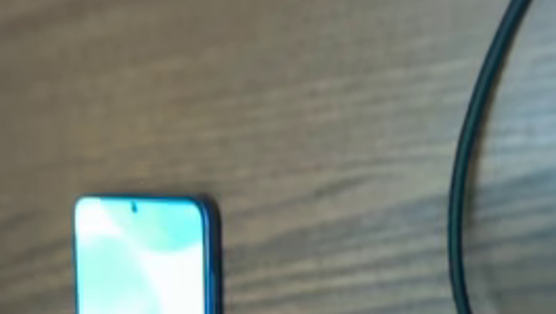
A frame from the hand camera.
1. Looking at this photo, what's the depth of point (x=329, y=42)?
24.9 cm
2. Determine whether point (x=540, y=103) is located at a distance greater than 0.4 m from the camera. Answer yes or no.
No
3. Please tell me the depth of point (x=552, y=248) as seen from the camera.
20.8 cm
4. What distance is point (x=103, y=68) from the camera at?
30.5 cm
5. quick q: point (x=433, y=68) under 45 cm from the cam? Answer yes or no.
Yes
